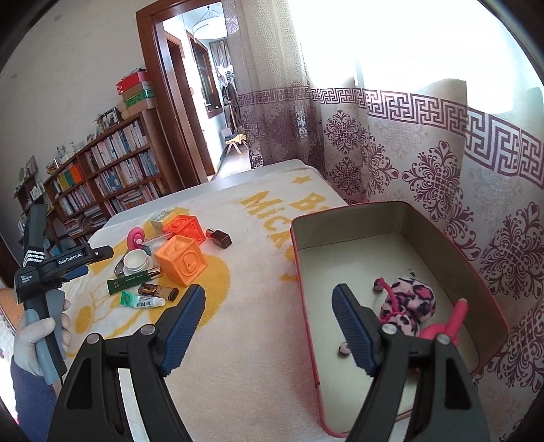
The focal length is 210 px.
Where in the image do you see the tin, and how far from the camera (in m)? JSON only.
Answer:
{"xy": [439, 245], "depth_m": 0.188}

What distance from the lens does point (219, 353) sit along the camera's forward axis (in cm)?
19.3

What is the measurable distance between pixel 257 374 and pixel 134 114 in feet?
5.49

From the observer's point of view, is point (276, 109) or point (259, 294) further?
point (276, 109)

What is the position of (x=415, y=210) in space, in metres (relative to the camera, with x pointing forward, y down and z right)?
(0.230, -0.029, 0.200)

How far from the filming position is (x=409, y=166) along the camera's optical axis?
280mm

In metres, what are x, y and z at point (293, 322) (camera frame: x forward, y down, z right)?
(0.210, 0.098, 0.027)

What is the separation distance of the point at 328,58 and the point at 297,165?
0.36 meters

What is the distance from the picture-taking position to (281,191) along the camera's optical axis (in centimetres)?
47.8

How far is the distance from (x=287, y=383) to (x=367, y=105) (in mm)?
415

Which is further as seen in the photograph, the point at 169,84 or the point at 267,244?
the point at 169,84

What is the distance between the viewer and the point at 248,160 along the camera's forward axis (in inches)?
123.54

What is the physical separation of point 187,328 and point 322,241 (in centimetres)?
24.0

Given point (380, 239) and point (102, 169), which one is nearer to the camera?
point (380, 239)

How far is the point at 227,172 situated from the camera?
288.8cm

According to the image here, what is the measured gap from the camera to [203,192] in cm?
61.2

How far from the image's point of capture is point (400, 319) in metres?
0.14

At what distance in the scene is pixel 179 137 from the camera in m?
1.43
